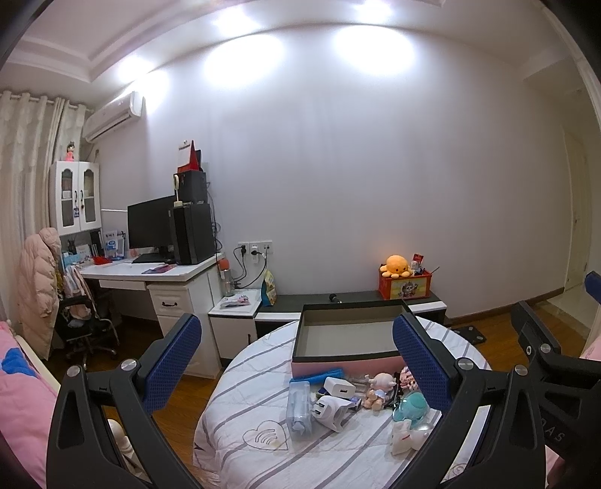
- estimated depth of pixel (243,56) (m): 1.36
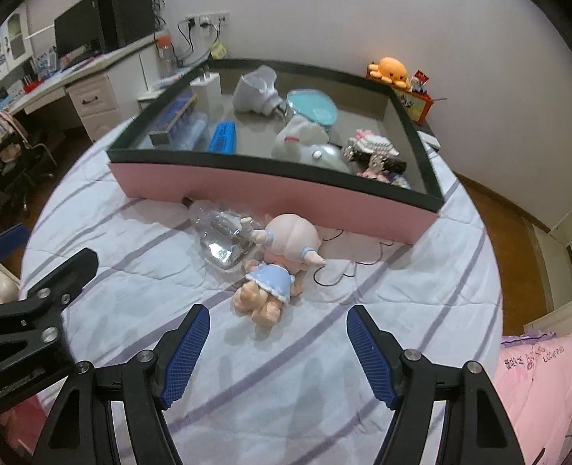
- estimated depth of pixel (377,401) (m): 0.12
